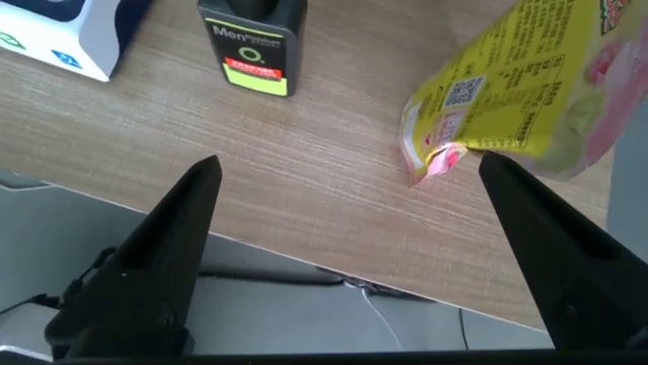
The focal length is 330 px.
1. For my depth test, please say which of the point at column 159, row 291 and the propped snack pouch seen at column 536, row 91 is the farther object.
The propped snack pouch seen at column 536, row 91.
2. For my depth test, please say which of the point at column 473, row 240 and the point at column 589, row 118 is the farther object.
The point at column 473, row 240.
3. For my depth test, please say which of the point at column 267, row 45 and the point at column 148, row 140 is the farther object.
The point at column 148, row 140.
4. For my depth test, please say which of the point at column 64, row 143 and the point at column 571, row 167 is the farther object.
The point at column 64, row 143.
